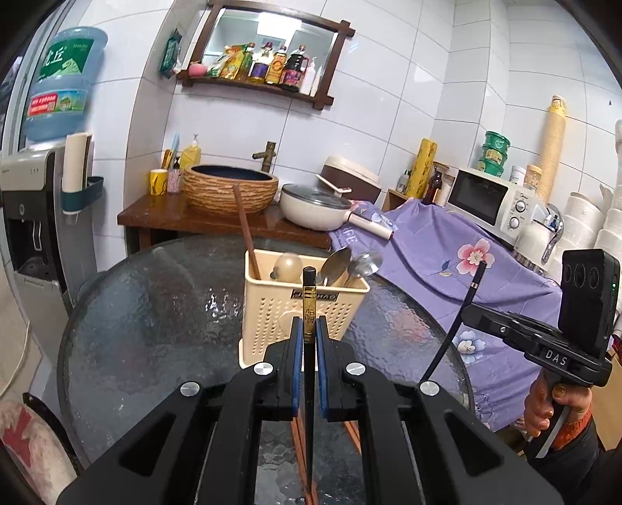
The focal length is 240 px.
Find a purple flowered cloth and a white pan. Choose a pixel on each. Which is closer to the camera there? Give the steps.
Purple flowered cloth: at (435, 251), depth ~ 91.5 cm
White pan: at (310, 207), depth ~ 82.8 cm
Depths: 82.8 < 91.5
Answer: white pan
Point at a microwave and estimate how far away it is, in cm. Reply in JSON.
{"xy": [500, 206], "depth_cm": 74.0}
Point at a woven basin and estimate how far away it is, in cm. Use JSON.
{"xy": [208, 185], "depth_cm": 71.0}
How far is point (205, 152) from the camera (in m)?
1.007
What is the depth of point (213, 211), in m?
0.776
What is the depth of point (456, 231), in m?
0.884
